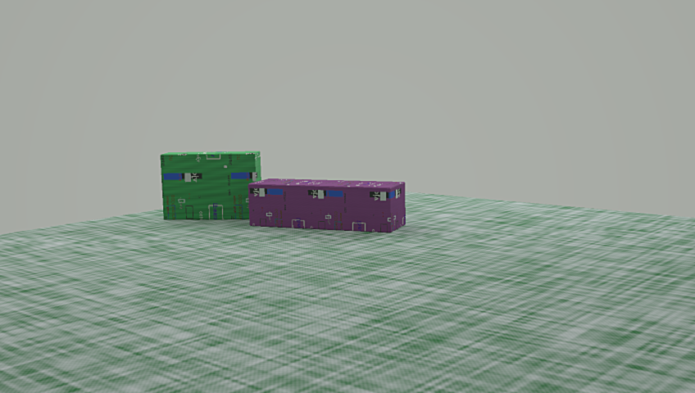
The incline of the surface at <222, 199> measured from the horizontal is 90°.
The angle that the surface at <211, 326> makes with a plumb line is 90°.
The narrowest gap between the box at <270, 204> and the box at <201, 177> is 0.011 m.
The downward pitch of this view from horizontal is 8°.
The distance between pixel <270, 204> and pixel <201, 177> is 0.094 m.
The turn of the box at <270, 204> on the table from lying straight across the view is 21°.
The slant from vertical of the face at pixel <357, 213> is 0°.
